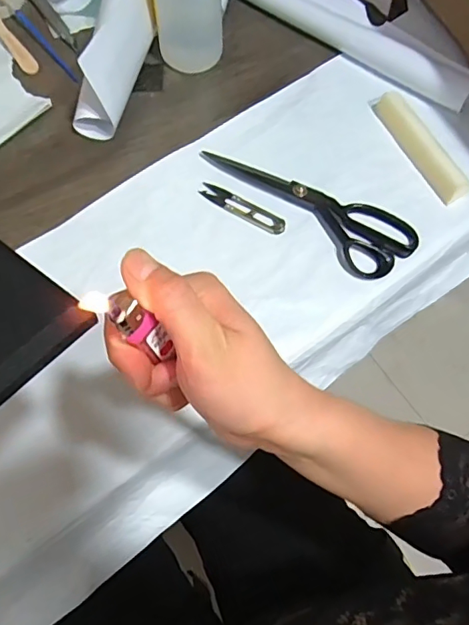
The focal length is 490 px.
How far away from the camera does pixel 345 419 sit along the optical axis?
0.274 metres

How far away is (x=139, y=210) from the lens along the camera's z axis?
0.532 metres

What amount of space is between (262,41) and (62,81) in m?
0.256

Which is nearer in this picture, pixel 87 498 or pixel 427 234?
pixel 87 498

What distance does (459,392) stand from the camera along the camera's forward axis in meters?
1.220

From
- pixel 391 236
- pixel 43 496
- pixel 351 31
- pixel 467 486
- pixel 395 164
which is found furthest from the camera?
pixel 351 31

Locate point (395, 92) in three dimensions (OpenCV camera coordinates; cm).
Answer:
(18.8, -25.5, 58.1)

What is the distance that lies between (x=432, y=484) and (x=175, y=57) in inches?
21.56

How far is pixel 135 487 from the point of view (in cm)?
45.1

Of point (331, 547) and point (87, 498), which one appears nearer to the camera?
point (87, 498)

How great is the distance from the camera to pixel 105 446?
0.438 metres

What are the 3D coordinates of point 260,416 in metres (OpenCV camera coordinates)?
(0.013, 0.050, 0.232)

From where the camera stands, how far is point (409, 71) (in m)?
0.599

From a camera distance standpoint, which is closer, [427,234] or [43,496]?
[43,496]

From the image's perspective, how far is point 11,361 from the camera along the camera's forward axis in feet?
0.625

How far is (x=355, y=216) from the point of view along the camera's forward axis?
528mm

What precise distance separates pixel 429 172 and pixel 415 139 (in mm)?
46

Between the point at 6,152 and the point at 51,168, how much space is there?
0.052m

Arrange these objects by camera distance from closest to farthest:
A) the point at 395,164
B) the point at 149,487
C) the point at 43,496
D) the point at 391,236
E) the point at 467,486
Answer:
the point at 467,486 < the point at 43,496 < the point at 149,487 < the point at 391,236 < the point at 395,164

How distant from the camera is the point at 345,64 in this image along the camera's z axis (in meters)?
0.621

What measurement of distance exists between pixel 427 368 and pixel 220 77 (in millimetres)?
901

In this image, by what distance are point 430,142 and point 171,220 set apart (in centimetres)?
30.8

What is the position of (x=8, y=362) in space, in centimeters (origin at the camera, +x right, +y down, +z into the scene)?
(-8.6, 1.9, 19.0)
